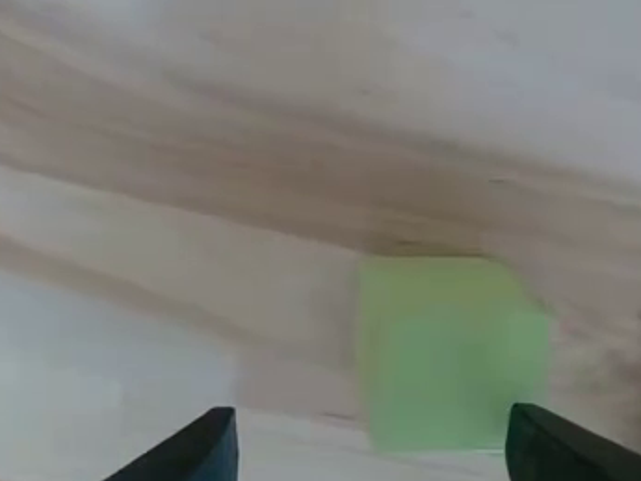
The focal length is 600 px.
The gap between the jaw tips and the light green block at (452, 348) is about 2.1 cm.
